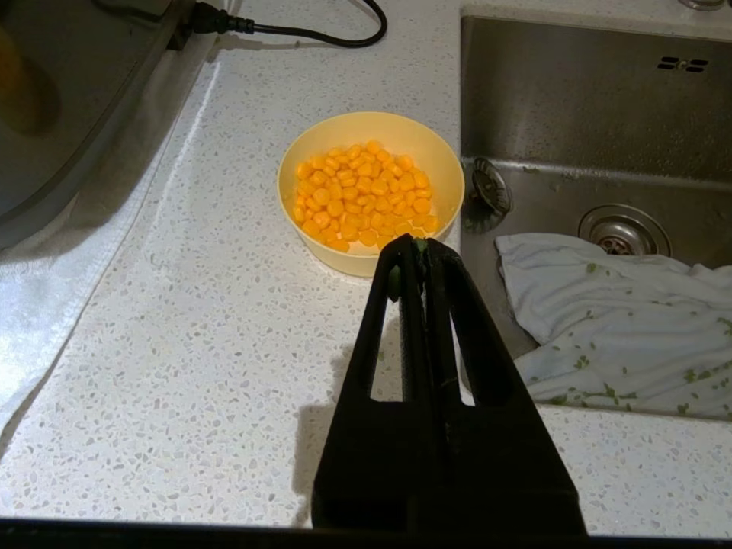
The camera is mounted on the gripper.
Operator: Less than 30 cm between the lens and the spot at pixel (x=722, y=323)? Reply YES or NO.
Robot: NO
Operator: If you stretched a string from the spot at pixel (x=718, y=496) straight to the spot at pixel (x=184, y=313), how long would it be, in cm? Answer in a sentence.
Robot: The vector from the spot at pixel (x=718, y=496) to the spot at pixel (x=184, y=313) has a length of 35.1 cm.
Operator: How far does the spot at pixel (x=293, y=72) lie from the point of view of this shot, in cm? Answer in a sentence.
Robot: Seen from the camera, the spot at pixel (x=293, y=72) lies at a depth of 45.2 cm.
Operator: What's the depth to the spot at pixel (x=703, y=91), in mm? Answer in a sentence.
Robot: From the viewpoint of this photo, the spot at pixel (x=703, y=91) is 540 mm away.
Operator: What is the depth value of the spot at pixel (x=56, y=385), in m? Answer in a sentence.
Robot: The spot at pixel (x=56, y=385) lies at roughly 0.324 m from the camera.
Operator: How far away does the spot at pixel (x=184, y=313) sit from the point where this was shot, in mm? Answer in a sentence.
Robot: The z-distance from the camera to the spot at pixel (x=184, y=313) is 349 mm.
